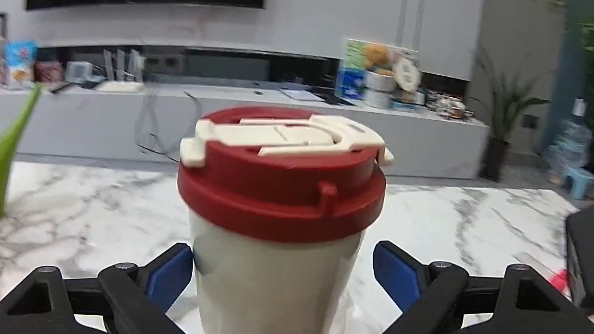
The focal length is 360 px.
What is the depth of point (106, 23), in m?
1.426
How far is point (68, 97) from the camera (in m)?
1.291
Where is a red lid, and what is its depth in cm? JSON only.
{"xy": [305, 197], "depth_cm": 10.4}
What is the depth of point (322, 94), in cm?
163.7
